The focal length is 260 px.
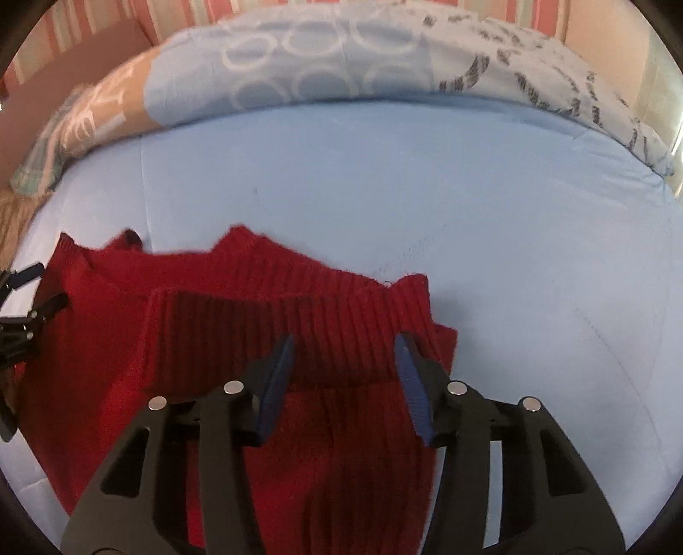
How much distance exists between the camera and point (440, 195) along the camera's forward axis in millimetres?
202

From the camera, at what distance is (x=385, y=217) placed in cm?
19.3

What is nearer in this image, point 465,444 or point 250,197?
point 465,444

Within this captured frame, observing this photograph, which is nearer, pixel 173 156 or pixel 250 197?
pixel 250 197

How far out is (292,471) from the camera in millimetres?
88

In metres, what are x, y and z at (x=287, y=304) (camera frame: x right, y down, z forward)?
(-0.026, 0.015, 0.127)

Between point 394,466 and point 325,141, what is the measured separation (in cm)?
28.3

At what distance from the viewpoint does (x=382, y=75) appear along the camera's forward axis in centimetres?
27.8

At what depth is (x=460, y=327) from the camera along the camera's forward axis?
14.4 cm

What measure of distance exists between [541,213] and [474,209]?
0.241 ft

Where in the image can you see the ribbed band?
[299,329]

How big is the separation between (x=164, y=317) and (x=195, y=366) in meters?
0.025

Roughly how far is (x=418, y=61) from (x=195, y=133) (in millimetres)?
348

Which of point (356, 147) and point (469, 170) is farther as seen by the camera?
point (356, 147)

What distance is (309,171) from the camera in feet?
0.759

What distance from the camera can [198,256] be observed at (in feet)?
0.524

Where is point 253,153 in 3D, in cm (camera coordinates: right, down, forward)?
(-9.8, -13.3, 26.3)

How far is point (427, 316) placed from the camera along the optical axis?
0.403 feet
